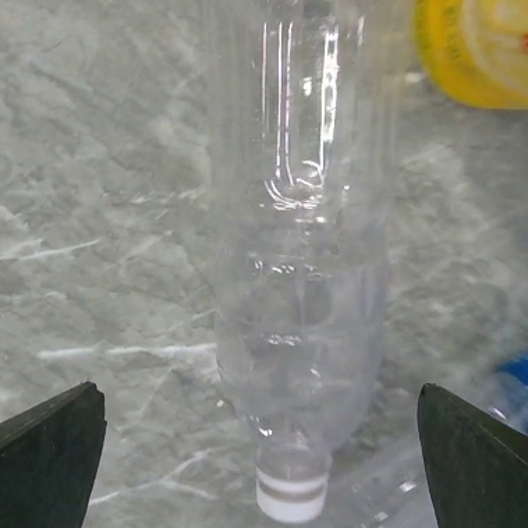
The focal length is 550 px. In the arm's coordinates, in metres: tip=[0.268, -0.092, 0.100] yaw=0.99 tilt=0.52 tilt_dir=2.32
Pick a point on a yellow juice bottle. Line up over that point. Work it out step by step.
Yellow juice bottle: at (498, 55)
Going straight down, the gripper lands at: (237, 297)
Offset right in the image ≈ 0.072 m
Offset up in the image ≈ 0.088 m
Image right, in the arm's axes = (cos(yaw), sin(yaw)) = (cos(0.99), sin(0.99)) = (0.549, 0.836)
Image up, in the arm's axes = (-sin(yaw), cos(yaw)) = (-0.836, 0.549)
Move = offset right × image right + offset up × image up = 0.072 × (0.549, 0.836) + 0.088 × (-0.836, 0.549) = (-0.034, 0.109) m
New position = tip + move = (0.268, -0.092) + (-0.034, 0.109) = (0.234, 0.017) m
Distance to move = √((-0.034)² + 0.109²) = 0.114 m
Lined up to begin with (within 0.02 m)? 0.114 ≥ 0.02, so no
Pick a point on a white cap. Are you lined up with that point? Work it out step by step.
White cap: at (290, 502)
Going straight down, the gripper lands at: (237, 297)
Offset right in the image ≈ 0.016 m
Offset up in the image ≈ -0.072 m
Image right, in the arm's axes = (cos(yaw), sin(yaw)) = (cos(0.99), sin(0.99)) = (0.549, 0.836)
Image up, in the arm's axes = (-sin(yaw), cos(yaw)) = (-0.836, 0.549)
Move = offset right × image right + offset up × image up = 0.016 × (0.549, 0.836) + (-0.072) × (-0.836, 0.549) = (0.069, -0.026) m
New position = tip + move = (0.268, -0.092) + (0.069, -0.026) = (0.337, -0.118) m
Distance to move = √(0.069² + (-0.026)²) = 0.074 m
Lined up (within 0.02 m)? 0.074 ≥ 0.02, so no
